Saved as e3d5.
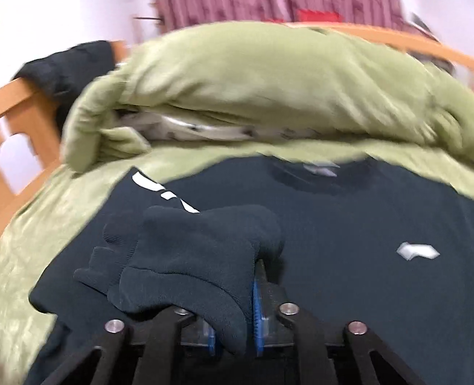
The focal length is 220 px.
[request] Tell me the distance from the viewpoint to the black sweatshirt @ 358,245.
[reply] 19.8cm.
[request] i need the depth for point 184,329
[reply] 6.5cm.
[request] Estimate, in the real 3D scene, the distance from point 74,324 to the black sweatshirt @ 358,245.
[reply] 26.9cm.
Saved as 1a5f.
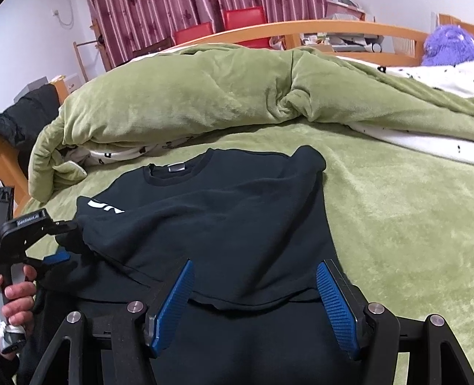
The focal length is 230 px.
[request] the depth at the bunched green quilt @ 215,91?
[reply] 48.2cm.
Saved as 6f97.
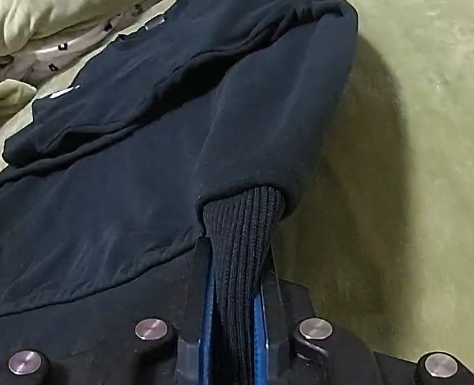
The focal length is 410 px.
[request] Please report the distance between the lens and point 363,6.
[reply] 35.6cm.
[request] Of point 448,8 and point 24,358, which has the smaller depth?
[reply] Point 24,358.
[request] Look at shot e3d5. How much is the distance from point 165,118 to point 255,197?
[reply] 29.7cm.
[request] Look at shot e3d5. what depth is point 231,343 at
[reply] 6.9cm.
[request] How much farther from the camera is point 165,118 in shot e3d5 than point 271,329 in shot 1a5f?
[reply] 26.6cm.
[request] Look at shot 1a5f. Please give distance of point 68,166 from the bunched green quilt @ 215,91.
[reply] 53.5cm.
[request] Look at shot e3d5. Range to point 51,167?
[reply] 55.5cm.
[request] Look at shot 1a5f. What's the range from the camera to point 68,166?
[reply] 59.0cm.
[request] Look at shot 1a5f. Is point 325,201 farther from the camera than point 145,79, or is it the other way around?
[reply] Point 145,79.
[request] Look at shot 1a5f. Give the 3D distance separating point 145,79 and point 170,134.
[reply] 16.3cm.
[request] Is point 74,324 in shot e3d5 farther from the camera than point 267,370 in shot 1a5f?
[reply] Nope.
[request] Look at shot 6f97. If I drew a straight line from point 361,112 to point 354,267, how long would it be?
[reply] 12.0cm.
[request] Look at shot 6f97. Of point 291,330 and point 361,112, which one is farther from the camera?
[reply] Point 361,112.
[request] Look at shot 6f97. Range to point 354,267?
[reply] 21.6cm.
